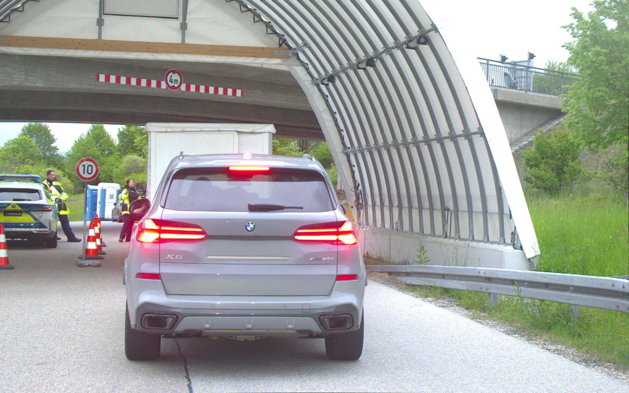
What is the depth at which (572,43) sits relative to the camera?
28.1 meters

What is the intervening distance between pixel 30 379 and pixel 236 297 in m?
1.68

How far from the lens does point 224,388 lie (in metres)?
8.31

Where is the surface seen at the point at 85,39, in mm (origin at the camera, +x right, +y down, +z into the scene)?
(-5153, -3444, 25430)

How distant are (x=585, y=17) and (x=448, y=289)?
13.4 metres

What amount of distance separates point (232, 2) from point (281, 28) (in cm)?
131

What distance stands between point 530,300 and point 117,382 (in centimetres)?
517

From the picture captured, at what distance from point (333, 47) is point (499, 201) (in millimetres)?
7123

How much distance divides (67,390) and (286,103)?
35204 mm

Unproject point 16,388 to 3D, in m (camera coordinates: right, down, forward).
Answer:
(-2.15, 1.42, 8.15)

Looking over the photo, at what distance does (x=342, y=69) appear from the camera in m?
24.5

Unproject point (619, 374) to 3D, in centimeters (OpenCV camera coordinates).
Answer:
(259, 153, 947)

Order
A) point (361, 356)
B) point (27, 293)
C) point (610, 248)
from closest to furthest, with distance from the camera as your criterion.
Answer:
point (361, 356)
point (27, 293)
point (610, 248)

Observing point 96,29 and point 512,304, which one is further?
point 96,29

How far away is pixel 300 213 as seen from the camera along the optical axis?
882 cm

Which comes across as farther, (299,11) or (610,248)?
(299,11)

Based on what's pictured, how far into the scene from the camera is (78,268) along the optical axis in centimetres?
1939

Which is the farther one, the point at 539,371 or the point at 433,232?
the point at 433,232

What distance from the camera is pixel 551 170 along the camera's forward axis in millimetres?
36226

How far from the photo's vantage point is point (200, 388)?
8280 millimetres

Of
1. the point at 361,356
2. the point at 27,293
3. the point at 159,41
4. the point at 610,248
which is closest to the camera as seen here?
the point at 361,356

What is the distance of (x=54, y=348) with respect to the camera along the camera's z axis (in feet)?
33.5

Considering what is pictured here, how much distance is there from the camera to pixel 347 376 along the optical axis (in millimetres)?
8929
